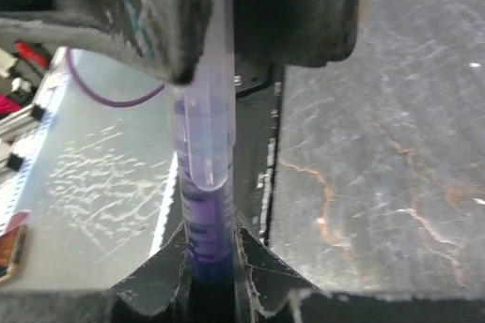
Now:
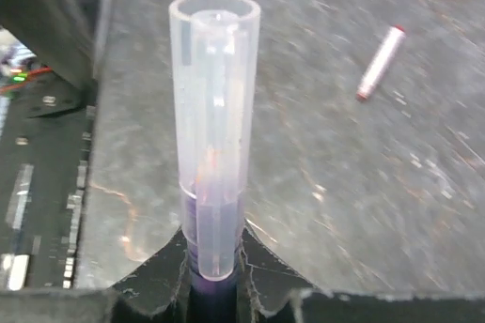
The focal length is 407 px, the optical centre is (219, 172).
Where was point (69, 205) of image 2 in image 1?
[259, 184]
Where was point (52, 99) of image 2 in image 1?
[238, 79]
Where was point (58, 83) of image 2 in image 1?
[245, 60]
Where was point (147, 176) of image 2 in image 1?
[343, 152]
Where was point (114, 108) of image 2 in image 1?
[302, 82]
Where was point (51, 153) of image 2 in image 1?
[238, 132]
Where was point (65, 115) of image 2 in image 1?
[251, 93]
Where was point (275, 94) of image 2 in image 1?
out of view
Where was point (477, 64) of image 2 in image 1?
out of view
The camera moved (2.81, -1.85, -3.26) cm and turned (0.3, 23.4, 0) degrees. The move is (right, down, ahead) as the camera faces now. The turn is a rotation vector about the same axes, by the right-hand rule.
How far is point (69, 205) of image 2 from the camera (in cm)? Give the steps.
Same point in image 1: (259, 184)
Lens distortion: small
Without the rotation = (259, 184) rotated by (-0.3, -23.4, 0) degrees = (88, 187)
Shift in x = 88 − 69 = 19 px
Pixels from centre = 88 − 219 = -131 px
Depth = (focal length × move right − pixels from centre × move ahead) ÷ shift = (407 × 2.81 − (-131) × (-3.26)) ÷ 19 = (1143.67 − 427.06) ÷ 19 = 716.61 ÷ 19 = 37.7 cm
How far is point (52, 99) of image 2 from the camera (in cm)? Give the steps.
Same point in image 1: (238, 79)
Lens distortion: small
Without the rotation = (238, 79) rotated by (-0.3, -23.4, 0) degrees = (65, 75)
Shift in y = 75 − 99 = -24 px
Pixels from centre = 75 − 172 = -97 px
Depth = (focal length × move down − pixels from centre × move ahead) ÷ shift = (407 × (-1.85) − (-97) × (-3.26)) ÷ (-24) = (-752.95 − 316.22) ÷ (-24) = -1069.17 ÷ (-24) = 44.5 cm
